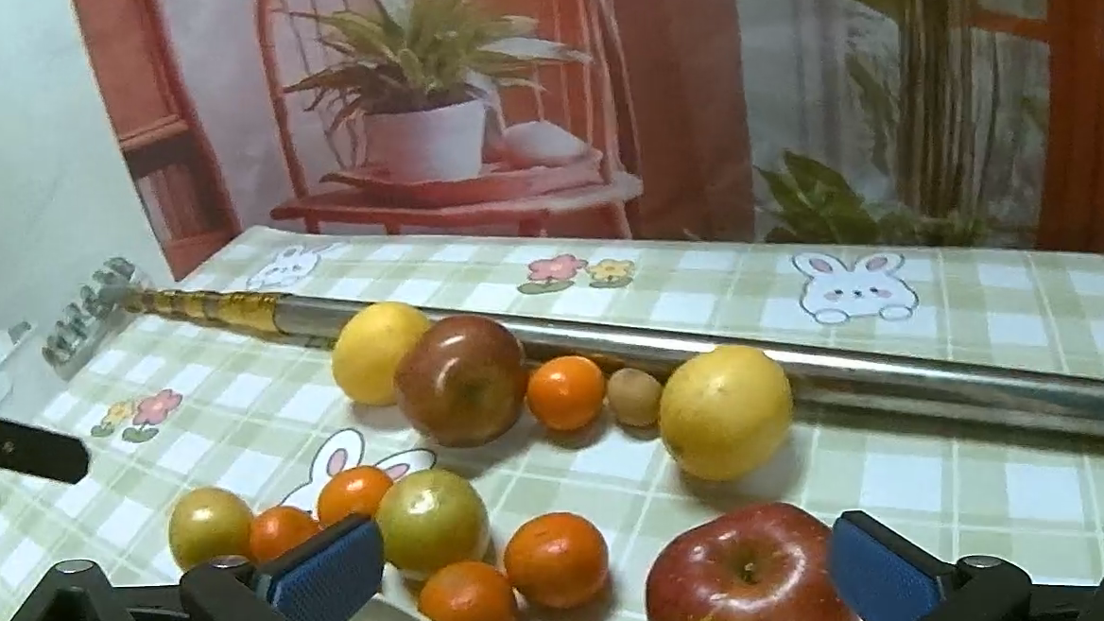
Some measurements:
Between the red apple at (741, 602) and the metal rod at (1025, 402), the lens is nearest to the red apple.
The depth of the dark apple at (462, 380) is 32.2 cm.
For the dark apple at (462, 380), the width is 6.1 cm.
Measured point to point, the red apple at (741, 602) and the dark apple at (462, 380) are 17.7 cm apart.
